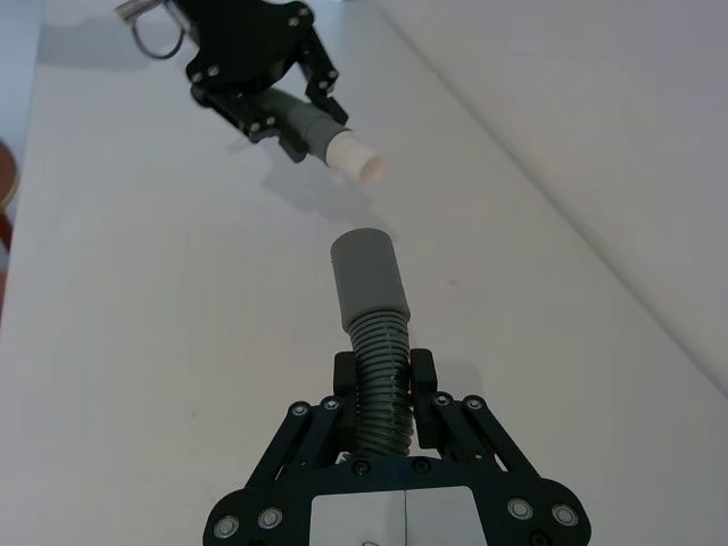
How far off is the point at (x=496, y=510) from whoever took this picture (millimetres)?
102
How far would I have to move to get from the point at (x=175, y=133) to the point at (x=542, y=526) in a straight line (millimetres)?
549
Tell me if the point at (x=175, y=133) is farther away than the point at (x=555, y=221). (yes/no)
yes
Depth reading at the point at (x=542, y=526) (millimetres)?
98
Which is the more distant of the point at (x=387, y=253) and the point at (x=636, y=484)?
point at (x=636, y=484)
